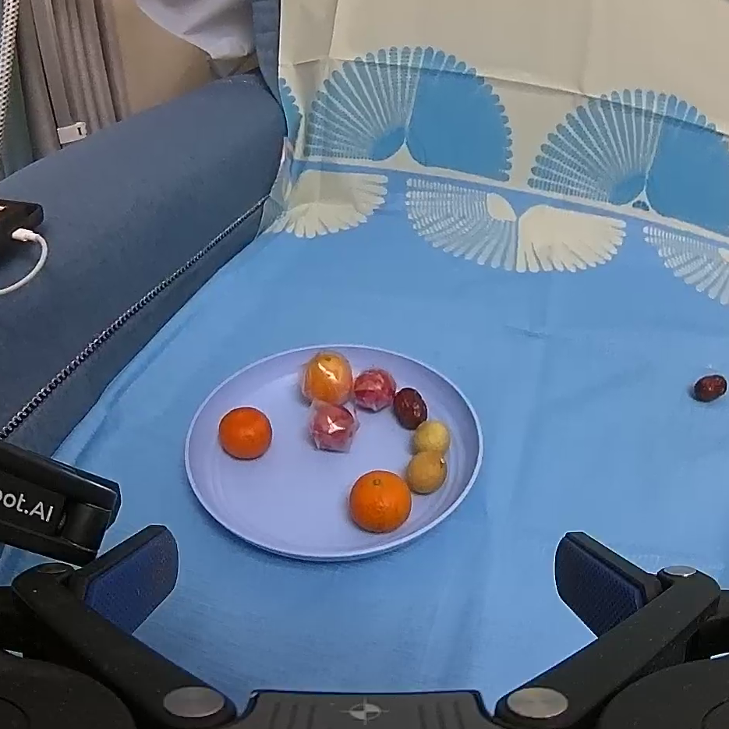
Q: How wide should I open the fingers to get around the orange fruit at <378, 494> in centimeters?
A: Roughly 3.7 centimeters
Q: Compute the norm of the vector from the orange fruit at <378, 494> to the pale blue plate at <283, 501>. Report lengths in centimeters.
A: Roughly 6.9 centimeters
